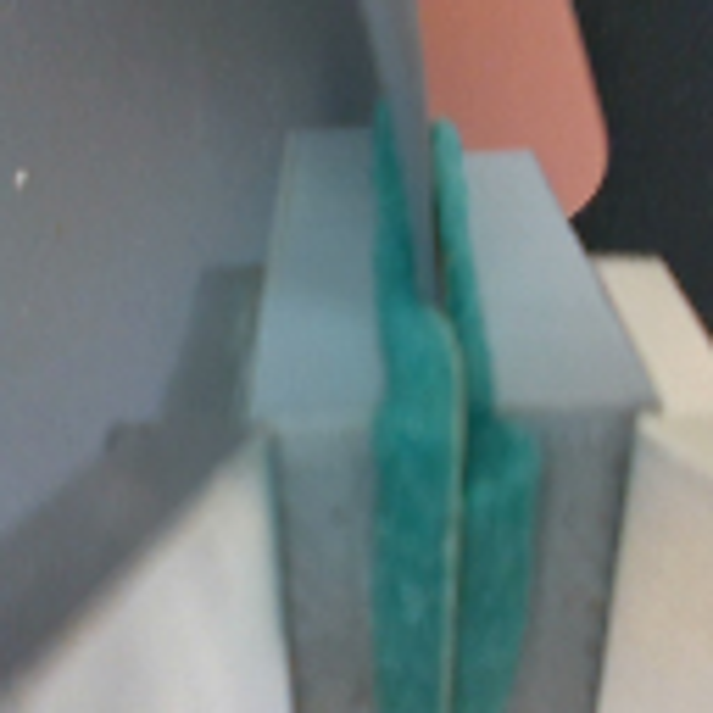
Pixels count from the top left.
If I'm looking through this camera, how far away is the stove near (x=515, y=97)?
That's 0.160 meters.
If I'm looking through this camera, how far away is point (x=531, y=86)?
That's 0.159 meters.
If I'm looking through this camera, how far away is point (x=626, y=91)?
That's 0.179 meters.
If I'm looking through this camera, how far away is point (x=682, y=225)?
That's 0.191 meters.
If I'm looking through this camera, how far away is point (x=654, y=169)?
That's 0.186 meters.
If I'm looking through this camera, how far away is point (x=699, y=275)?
That's 0.196 meters.
